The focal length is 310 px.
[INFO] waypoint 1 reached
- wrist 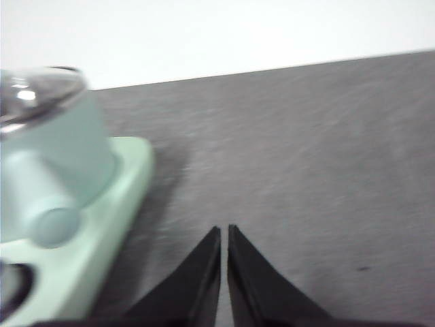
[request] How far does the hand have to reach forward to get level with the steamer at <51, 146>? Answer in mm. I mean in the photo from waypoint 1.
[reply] Approx. 111 millimeters.
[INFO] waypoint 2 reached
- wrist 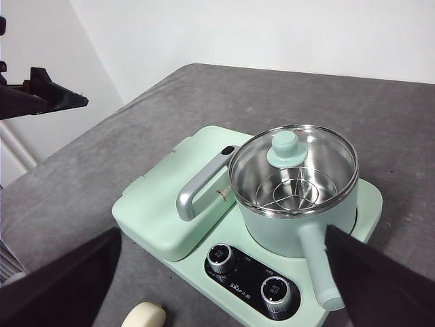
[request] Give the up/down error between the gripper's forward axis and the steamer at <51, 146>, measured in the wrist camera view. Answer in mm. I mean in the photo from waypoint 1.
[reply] Up by 1 millimeter.
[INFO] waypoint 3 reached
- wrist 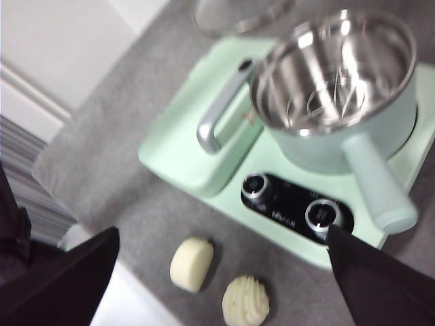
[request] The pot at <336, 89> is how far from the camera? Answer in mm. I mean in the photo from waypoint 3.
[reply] Approx. 323 millimeters.
